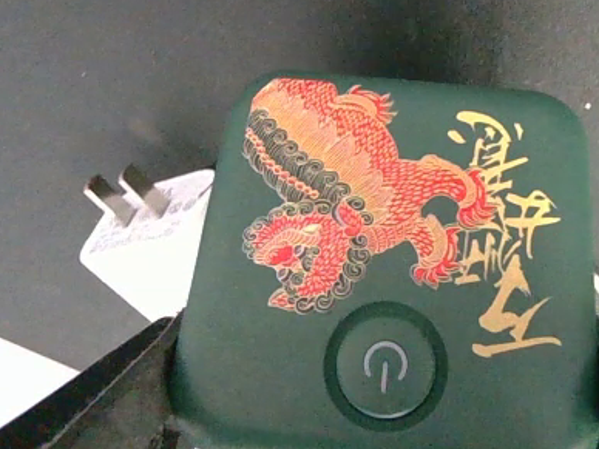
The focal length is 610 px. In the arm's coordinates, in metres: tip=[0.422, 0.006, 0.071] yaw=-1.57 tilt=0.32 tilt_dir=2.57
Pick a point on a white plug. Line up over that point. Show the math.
White plug: pixel (141, 249)
Where the gripper would land: (384, 348)
Offset right in the image ≈ -0.070 m
Offset up in the image ≈ -0.034 m (measured in the arm's xy plane; from this camera angle, the point appears above the landing spot)
Image right, in the arm's axes = (cos(yaw), sin(yaw)) = (cos(-1.57), sin(-1.57)) = (0.001, -1.000)
Image up, in the arm's axes = (-sin(yaw), cos(yaw)) = (1.000, 0.001)
Move = offset right × image right + offset up × image up = -0.070 × (0.001, -1.000) + (-0.034) × (1.000, 0.001) = (-0.034, 0.070) m
New position = tip + move = (0.422, 0.006) + (-0.034, 0.070) = (0.388, 0.076) m
Distance to move = √((-0.034)² + 0.070²) = 0.078 m
Lined up already (within 0.02 m)? 0.078 ≥ 0.02, so no
